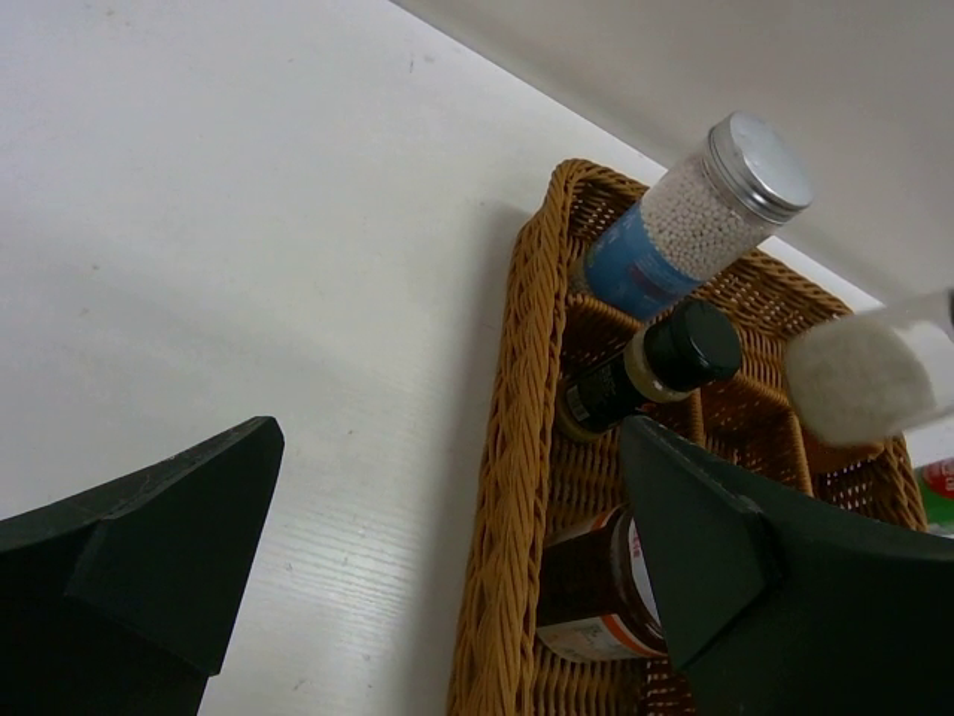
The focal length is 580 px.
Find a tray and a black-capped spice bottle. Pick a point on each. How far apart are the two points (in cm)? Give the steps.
Tray: pixel (544, 484), depth ≈ 25.1 cm
Black-capped spice bottle: pixel (598, 615), depth ≈ 23.1 cm
Offset across the image ≈ 5.2 cm
Depth offset = 25.1 − 23.1 = 2.0 cm
Total distance = √(offset across the image² + depth offset²) = √(5.2² + 2.0²) = 5.6 cm
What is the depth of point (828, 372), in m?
0.278
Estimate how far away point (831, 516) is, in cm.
7.9
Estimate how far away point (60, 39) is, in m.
0.315
